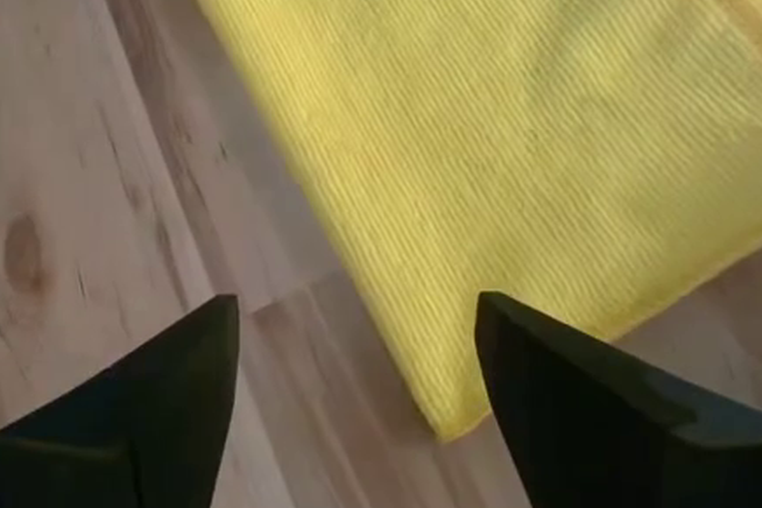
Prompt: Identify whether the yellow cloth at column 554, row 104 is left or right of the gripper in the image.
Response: That's right.

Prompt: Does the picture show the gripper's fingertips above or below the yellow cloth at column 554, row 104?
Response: The gripper's fingertips appear below the yellow cloth at column 554, row 104 in the picture.

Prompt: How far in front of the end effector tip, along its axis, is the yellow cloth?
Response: Still 7.8 centimetres.

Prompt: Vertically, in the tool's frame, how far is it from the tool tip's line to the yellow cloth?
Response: It's 2.9 centimetres up.

